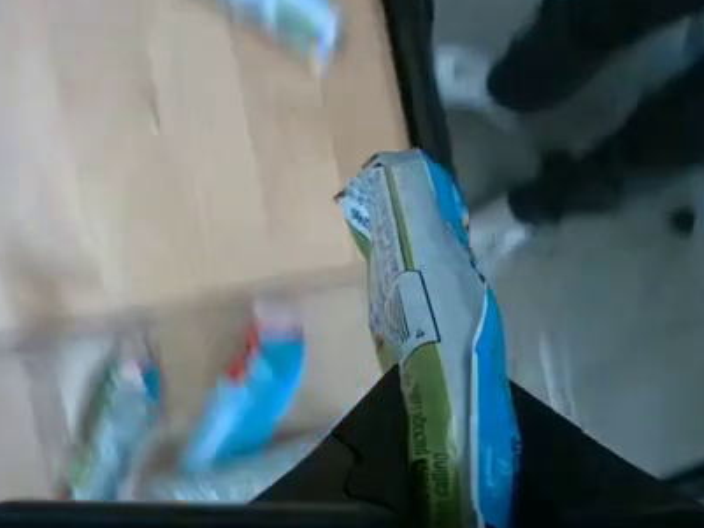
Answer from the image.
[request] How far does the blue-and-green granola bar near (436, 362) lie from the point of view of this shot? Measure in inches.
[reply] 3.1
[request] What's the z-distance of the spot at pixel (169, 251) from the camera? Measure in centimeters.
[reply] 31.2
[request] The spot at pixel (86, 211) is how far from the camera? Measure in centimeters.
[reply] 30.1
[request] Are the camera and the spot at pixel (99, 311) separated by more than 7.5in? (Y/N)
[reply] Y
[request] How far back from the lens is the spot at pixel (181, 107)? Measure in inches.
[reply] 12.6
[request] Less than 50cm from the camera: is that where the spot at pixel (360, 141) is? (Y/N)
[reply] Y
